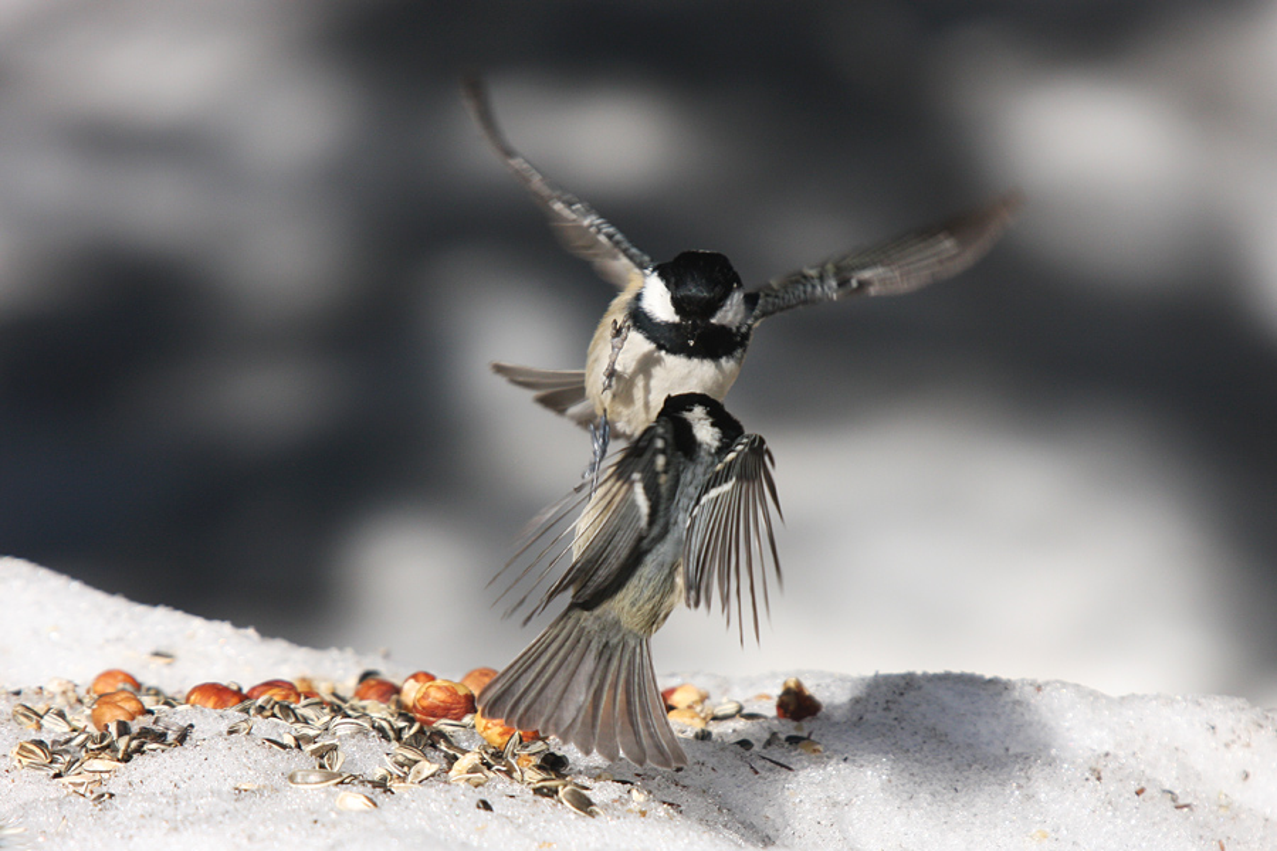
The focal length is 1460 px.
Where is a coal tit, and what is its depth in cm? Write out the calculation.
Location: (705, 299)
Endpoints: (493, 368), (995, 240)
Span in pixels = √((995 − 493)² + (368 − 240)²) = 518 px
True span ≈ 12.8 cm
Depth = focal length × true span ÷ span in pixels = 1460 × 12.8 ÷ 518 = 36.1 cm
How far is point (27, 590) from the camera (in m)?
0.441
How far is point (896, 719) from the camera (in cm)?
38.0
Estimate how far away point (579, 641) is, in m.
0.322
